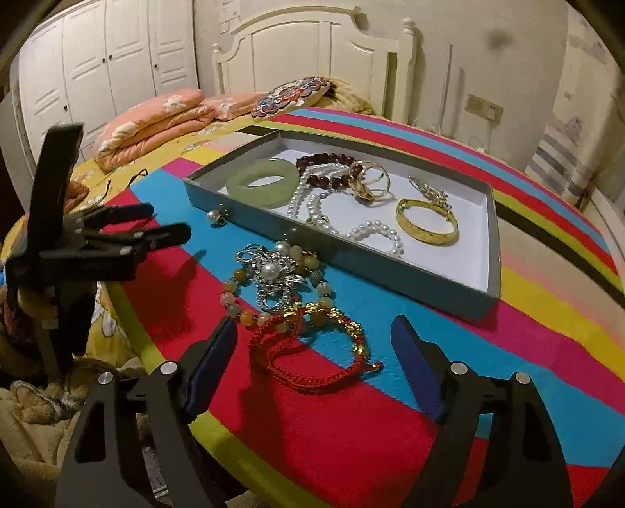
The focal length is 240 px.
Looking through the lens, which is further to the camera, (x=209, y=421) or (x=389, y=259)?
(x=389, y=259)

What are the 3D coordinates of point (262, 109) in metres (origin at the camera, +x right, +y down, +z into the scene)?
(-0.227, -0.647, 0.886)

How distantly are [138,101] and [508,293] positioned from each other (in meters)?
2.539

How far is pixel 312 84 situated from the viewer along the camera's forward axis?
32.61 inches

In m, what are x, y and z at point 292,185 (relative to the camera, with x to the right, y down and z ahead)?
(-0.022, -0.073, 0.232)

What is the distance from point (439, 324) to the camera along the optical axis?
0.140m

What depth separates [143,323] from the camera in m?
0.141

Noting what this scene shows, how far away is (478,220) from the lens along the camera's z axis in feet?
0.695

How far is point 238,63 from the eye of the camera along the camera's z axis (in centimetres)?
128.2

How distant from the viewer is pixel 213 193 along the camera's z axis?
0.203 meters

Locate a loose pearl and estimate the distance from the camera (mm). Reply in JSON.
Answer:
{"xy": [213, 217], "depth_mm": 208}

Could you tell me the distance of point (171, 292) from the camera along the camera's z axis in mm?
161

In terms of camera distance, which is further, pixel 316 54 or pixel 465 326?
pixel 316 54

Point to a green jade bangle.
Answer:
(263,182)

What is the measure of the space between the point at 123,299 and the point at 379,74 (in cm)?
126.8

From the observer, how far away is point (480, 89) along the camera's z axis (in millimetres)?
666

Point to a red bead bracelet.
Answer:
(324, 169)

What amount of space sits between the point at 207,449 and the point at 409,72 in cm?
128.2

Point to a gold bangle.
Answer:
[425,223]

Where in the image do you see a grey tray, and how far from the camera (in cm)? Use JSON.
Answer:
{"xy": [493, 250], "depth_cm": 15.1}

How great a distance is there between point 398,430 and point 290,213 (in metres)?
0.185

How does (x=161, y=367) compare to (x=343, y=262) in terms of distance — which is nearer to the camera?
(x=161, y=367)
